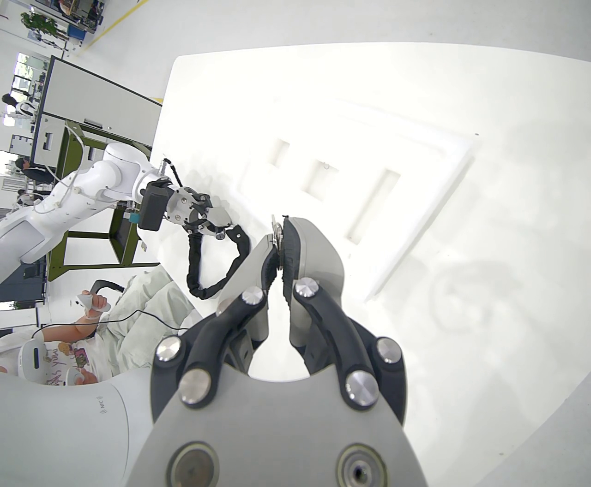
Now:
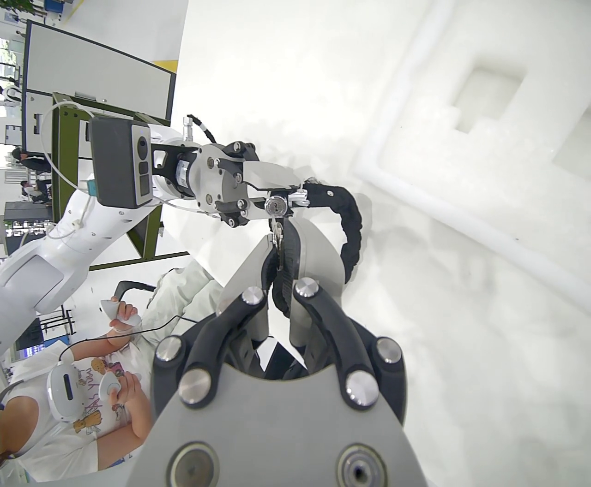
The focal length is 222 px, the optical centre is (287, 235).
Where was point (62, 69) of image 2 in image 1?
[76, 99]
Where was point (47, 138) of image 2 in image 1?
[55, 154]
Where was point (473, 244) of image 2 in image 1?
hidden
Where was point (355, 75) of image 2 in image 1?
[245, 140]
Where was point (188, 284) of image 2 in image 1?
[152, 283]
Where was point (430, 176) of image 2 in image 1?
[260, 196]
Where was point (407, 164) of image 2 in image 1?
[251, 190]
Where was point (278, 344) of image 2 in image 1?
hidden
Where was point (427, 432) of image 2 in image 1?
[275, 367]
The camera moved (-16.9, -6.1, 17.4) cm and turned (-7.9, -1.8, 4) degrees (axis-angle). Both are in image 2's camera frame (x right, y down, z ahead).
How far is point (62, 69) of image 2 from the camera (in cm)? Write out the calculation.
Same point in image 1: (76, 99)
Lens distortion: too large to triangulate
Depth by eye ≈ 107.7 cm
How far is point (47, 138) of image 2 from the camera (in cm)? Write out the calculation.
Same point in image 1: (55, 154)
Lens distortion: too large to triangulate
Depth by eye ≈ 119.9 cm
